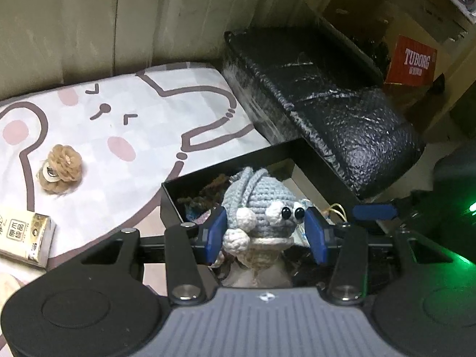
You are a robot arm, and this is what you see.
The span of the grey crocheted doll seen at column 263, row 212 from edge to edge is 4.8 centimeters.
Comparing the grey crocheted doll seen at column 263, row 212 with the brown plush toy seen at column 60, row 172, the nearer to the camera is the grey crocheted doll.
